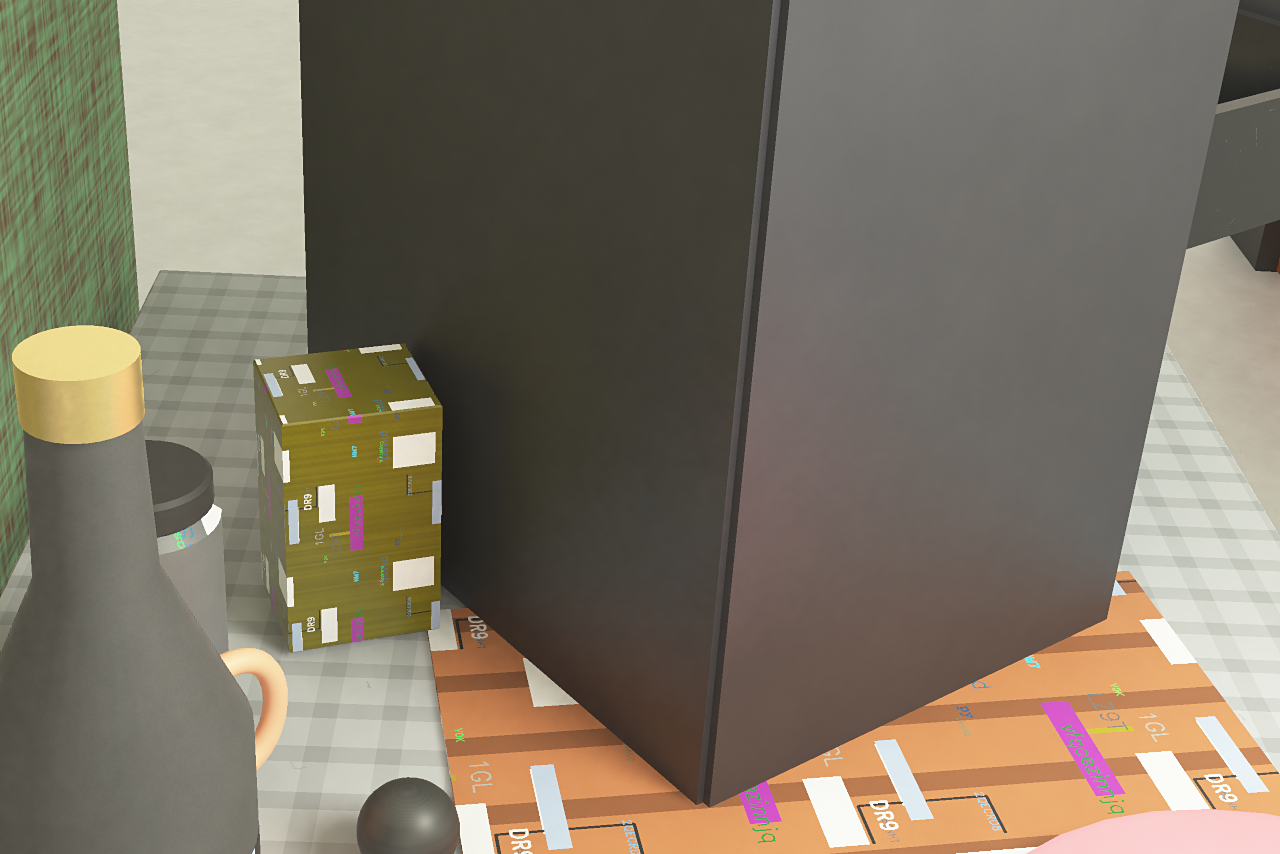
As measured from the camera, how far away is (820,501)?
2.445ft

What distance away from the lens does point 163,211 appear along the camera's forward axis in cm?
298.4

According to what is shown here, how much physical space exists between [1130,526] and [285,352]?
0.494m

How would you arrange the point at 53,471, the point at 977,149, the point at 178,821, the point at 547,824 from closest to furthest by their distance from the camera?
1. the point at 53,471
2. the point at 178,821
3. the point at 977,149
4. the point at 547,824

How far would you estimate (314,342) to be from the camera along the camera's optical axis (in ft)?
3.149

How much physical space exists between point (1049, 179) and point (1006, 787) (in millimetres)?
257

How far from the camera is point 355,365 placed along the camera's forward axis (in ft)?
2.809

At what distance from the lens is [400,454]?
2.730 ft

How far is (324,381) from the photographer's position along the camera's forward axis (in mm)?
841

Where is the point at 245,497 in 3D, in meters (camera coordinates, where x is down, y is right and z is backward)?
(0.036, -0.203, -0.982)

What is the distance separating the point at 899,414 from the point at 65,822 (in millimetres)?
382

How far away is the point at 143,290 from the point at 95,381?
235.9 cm

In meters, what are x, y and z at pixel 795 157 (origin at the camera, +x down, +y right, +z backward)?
(-0.093, 0.053, -0.655)

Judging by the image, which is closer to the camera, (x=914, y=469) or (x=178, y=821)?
(x=178, y=821)

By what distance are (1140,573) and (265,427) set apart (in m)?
0.445

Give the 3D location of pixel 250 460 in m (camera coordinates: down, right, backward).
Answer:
(0.018, -0.207, -1.015)

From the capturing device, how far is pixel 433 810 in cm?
72.3

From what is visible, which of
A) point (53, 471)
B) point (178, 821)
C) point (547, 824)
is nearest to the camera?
point (53, 471)

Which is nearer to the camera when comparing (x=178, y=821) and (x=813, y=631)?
(x=178, y=821)

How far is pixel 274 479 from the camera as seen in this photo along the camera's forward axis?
2.755 ft

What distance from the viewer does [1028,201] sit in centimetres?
74.8

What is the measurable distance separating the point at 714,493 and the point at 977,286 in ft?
0.444
